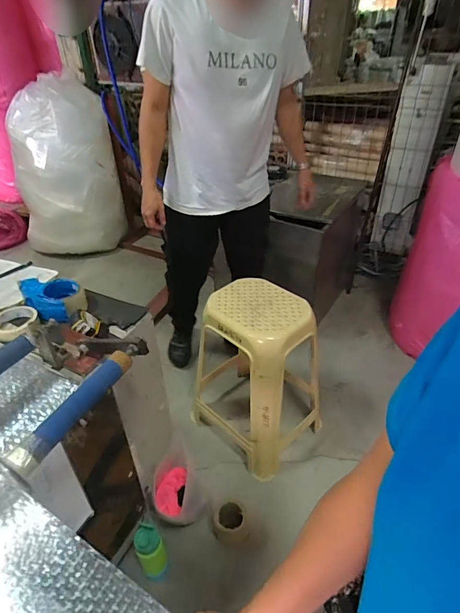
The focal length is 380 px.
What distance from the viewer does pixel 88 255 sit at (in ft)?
8.602

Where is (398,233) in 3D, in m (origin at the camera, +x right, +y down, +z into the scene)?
(1.058, -0.462, 2.399)

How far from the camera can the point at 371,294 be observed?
224.8 cm

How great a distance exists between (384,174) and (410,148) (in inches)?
6.90

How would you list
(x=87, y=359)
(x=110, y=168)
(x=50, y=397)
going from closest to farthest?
(x=50, y=397)
(x=87, y=359)
(x=110, y=168)

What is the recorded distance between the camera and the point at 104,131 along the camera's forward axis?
2.304 metres

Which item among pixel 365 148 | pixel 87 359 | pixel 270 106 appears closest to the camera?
pixel 87 359

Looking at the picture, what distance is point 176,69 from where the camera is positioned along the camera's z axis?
3.585 feet

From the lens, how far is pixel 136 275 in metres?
2.629

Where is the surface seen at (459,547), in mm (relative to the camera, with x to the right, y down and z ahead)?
(133, 140, 222)

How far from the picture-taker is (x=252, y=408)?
3.949 feet

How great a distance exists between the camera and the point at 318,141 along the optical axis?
2355 mm

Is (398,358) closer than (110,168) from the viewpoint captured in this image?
Yes

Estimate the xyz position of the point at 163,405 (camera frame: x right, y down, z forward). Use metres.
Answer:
(-0.188, 0.281, 1.075)

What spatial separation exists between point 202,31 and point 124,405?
987 mm

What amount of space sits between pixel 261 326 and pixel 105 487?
0.592m

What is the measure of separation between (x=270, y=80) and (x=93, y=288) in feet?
6.272

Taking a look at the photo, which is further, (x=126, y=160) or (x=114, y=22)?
(x=126, y=160)

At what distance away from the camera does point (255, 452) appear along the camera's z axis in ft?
4.377

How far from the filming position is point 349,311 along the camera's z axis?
2.117 meters

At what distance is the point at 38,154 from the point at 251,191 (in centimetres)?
158.5

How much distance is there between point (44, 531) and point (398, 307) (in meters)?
1.811

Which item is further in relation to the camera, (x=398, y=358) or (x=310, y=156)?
(x=310, y=156)
